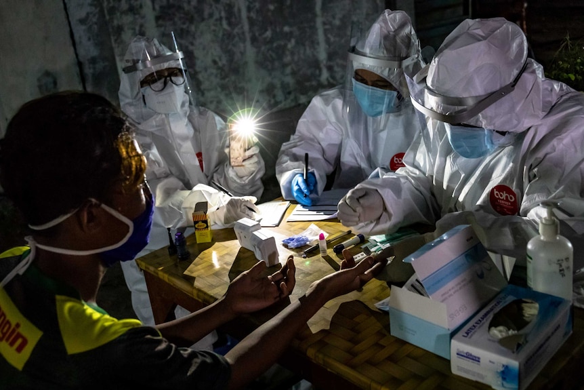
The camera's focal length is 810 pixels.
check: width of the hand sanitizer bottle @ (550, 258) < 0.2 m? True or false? true
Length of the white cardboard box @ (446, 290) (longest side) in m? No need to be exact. 0.2
